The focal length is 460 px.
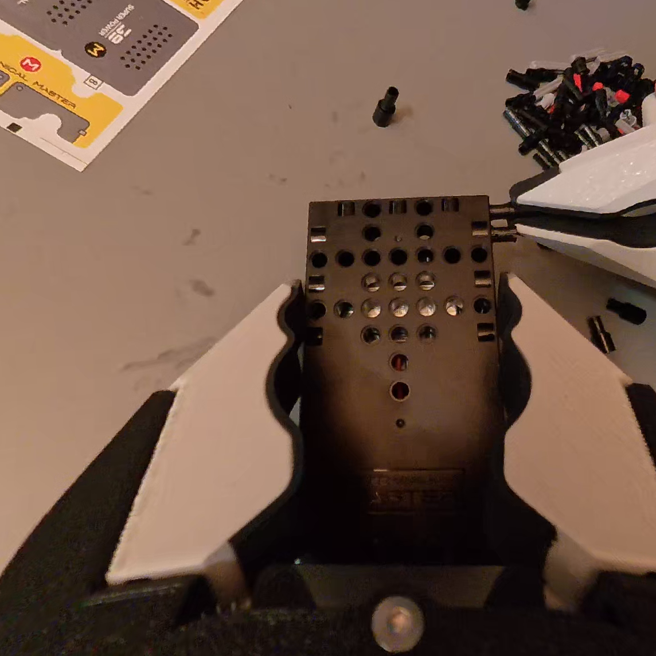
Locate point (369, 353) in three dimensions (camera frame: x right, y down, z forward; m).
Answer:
(0.013, 0.007, 0.130)

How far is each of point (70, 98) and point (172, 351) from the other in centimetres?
9.1

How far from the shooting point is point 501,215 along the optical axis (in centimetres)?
13.8

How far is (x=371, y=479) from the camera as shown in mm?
119

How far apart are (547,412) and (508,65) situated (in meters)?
0.199

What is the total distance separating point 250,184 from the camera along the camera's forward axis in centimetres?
17.1

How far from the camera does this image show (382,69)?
195mm

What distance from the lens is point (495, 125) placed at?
20.0 cm

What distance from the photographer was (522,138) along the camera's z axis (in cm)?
20.0

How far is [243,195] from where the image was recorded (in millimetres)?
169

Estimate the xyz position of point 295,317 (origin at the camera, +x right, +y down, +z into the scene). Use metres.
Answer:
(-0.007, -0.003, 0.123)

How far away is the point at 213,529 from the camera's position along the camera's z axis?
6.9 cm

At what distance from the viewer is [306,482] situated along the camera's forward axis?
0.122 m

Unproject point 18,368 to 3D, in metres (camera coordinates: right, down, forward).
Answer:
(-0.083, 0.011, 0.144)
